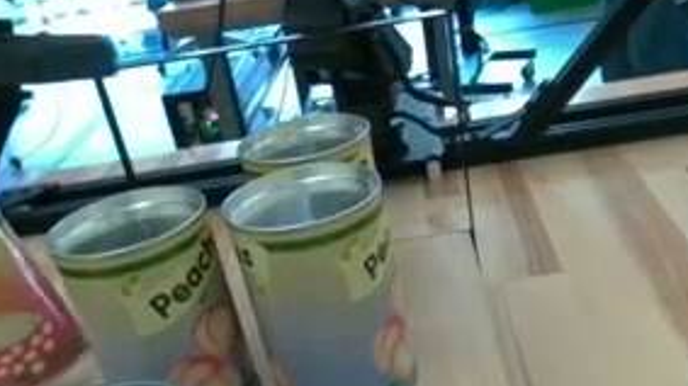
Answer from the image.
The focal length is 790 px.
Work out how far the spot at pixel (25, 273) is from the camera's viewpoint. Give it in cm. 45.6 cm.
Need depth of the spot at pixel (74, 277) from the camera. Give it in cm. 32.9 cm.
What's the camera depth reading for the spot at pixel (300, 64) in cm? 70.1 cm.
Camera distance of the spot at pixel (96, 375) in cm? 50.8 cm.
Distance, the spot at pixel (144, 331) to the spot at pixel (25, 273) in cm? 15.8 cm.
